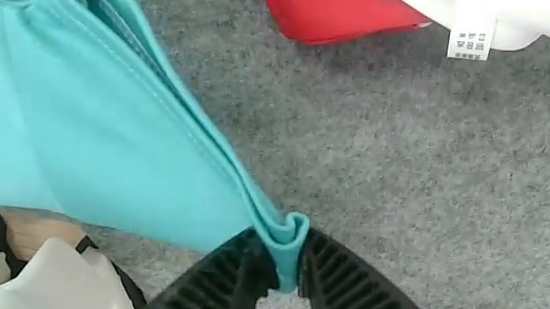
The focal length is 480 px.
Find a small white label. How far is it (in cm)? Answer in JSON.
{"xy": [471, 35], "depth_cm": 16.1}
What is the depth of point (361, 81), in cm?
22.0
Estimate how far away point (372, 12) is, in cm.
17.1
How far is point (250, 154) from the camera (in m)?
0.227
